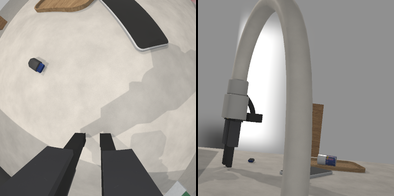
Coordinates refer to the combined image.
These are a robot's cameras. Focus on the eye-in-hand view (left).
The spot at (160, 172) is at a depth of 122 millimetres.
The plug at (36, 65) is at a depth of 116 millimetres.
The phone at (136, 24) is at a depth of 115 millimetres.
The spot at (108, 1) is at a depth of 116 millimetres.
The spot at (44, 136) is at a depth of 126 millimetres.
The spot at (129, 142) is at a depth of 123 millimetres.
